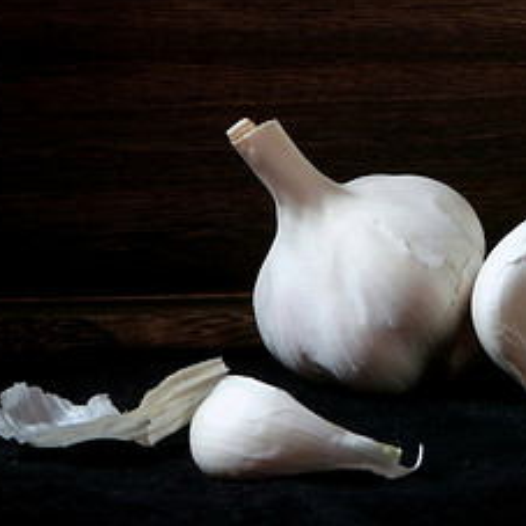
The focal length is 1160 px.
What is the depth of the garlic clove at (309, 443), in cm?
20.8
